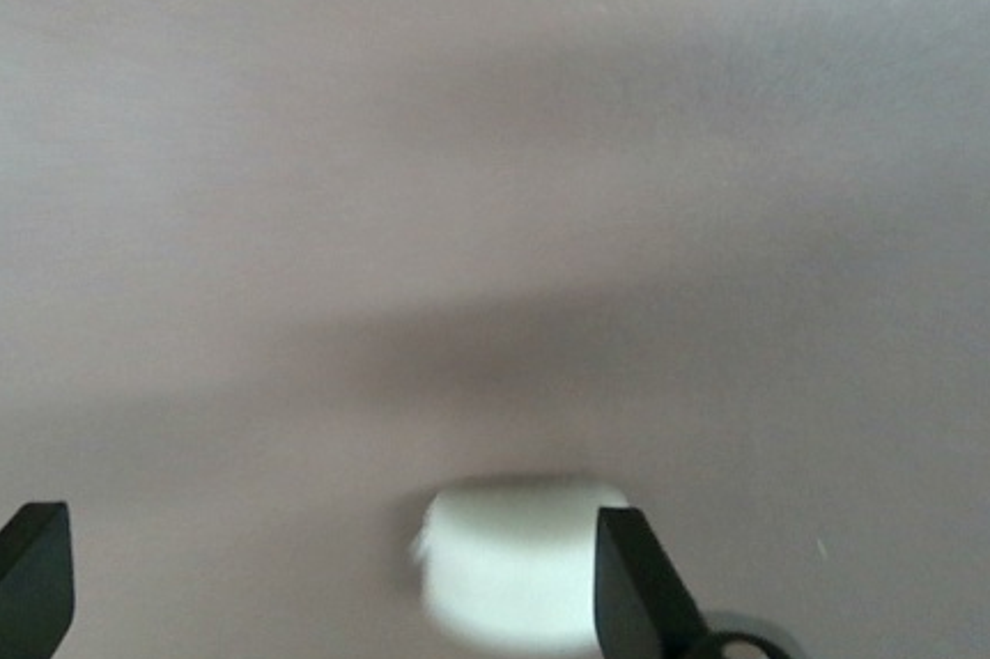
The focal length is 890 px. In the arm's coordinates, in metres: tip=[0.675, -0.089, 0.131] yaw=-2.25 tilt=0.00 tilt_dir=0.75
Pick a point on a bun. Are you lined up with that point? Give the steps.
Bun: at (515, 570)
Where the gripper would land: (357, 388)
Gap right in the image ≈ 0.047 m
Gap up in the image ≈ -0.052 m
Image right, in the arm's axes = (cos(yaw), sin(yaw)) = (cos(-2.25), sin(-2.25)) = (-0.628, -0.778)
Image up, in the arm's axes = (-sin(yaw), cos(yaw)) = (0.778, -0.628)
Move = gap right × image right + gap up × image up = 0.047 × (-0.628, -0.778) + (-0.052) × (0.778, -0.628) = (-0.070, -0.004) m
Goal = tip + move = (0.675, -0.089) + (-0.070, -0.004) = (0.605, -0.093) m
Distance to move = √((-0.070)² + (-0.004)²) = 0.070 m
Lined up (within 0.02 m)? 0.070 ≥ 0.02, so no
